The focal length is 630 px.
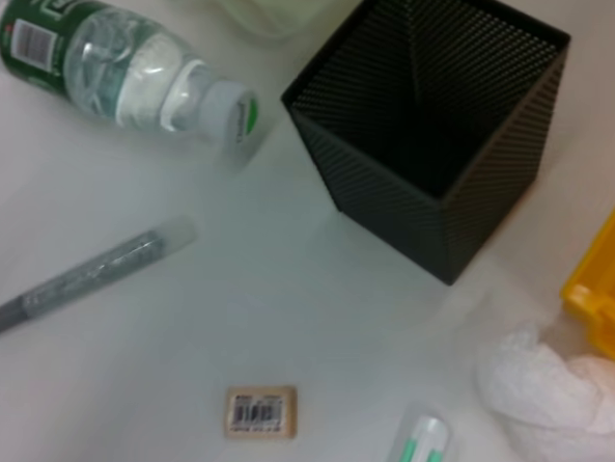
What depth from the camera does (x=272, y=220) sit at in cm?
33.7

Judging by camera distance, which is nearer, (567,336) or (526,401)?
(526,401)

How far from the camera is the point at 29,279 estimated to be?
359 millimetres

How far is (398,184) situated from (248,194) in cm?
14.3

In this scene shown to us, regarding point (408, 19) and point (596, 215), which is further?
point (596, 215)

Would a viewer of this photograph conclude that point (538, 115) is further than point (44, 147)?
No

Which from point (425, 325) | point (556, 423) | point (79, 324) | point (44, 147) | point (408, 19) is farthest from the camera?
point (44, 147)

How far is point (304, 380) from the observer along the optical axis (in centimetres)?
30.3

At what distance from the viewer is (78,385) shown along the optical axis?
0.329 m

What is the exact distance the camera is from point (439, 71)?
286 millimetres

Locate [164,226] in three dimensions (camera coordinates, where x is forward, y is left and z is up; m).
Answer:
(0.351, 0.080, 0.002)

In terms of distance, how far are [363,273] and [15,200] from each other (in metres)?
0.219

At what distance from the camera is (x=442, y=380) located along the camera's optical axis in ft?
0.946

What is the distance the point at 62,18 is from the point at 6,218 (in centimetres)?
12.3

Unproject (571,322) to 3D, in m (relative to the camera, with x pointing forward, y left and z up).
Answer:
(0.285, -0.119, -0.041)

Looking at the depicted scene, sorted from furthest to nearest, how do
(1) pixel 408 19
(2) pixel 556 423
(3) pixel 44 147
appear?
(3) pixel 44 147
(1) pixel 408 19
(2) pixel 556 423

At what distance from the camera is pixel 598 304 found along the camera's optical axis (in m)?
0.227

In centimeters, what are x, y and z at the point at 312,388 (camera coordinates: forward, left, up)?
(30.0, -0.2, -7.5)

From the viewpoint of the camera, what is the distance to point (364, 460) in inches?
11.17

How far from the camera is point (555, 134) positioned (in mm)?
319

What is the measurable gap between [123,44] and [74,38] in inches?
1.05

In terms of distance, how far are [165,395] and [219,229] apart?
90 mm

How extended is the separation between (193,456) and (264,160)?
0.158 meters
